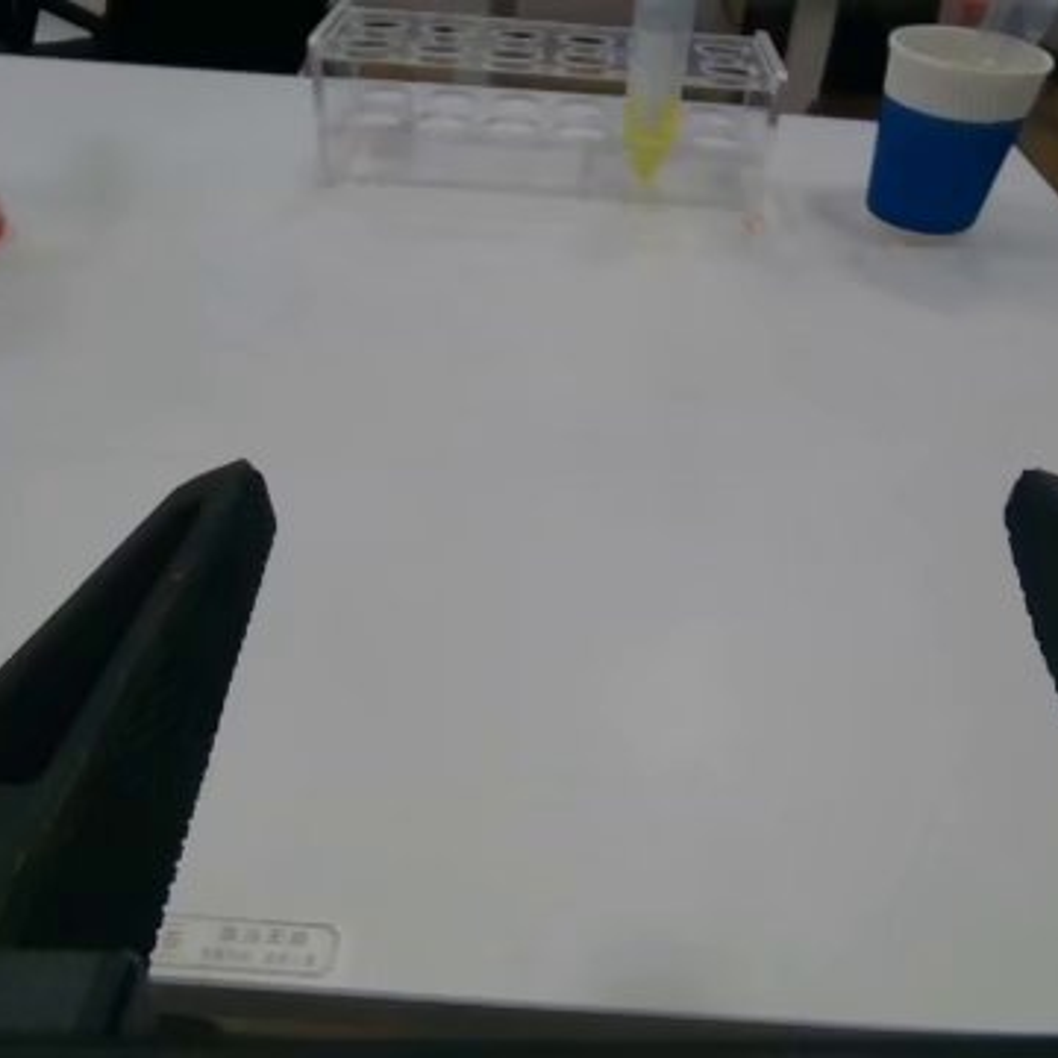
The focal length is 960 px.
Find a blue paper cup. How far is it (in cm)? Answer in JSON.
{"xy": [965, 74], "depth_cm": 43.7}
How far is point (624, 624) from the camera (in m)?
0.297
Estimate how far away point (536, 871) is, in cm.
23.6
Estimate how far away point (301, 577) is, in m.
0.302
